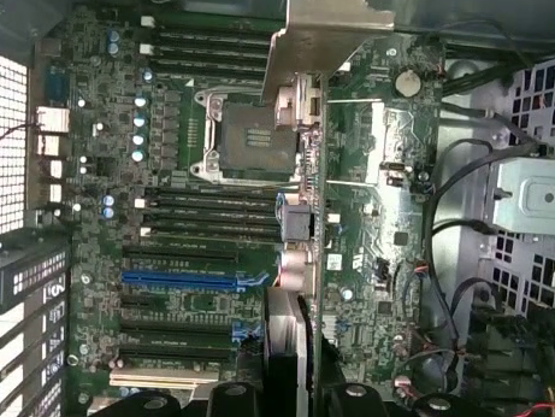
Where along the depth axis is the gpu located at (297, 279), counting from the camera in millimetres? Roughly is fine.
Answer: roughly 150 mm
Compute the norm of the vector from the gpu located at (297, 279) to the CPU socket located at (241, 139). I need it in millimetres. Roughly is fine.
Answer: roughly 235 mm
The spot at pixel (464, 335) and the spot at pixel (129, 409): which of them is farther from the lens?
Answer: the spot at pixel (464, 335)
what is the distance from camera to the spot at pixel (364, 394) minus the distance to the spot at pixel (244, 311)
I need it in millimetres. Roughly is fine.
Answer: roughly -278 mm
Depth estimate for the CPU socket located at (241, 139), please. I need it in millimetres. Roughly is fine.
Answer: roughly 369 mm
